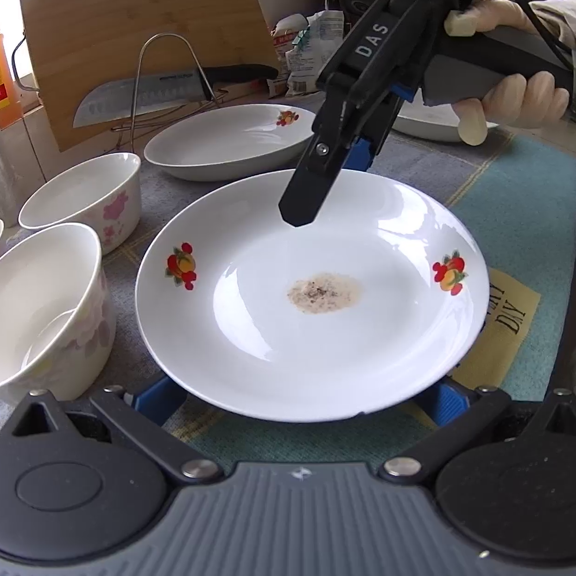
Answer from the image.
Q1. Rotate the picture 90 degrees anticlockwise: which edge, top or bottom, is the wooden board @ 143,34 now closer to?
A1. bottom

Q2. Is the wooden board @ 143,34 more or less of a hazard to an arm working on the left side of the view than to one on the right?
A2. more

